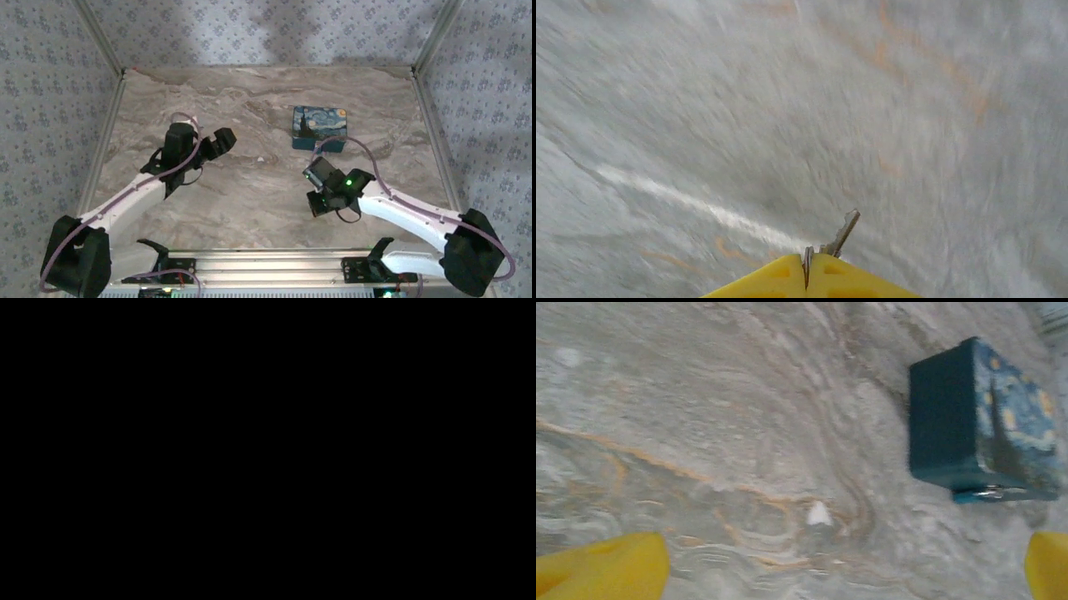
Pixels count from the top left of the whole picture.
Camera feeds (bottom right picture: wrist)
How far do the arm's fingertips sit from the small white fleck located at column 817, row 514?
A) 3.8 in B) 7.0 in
B

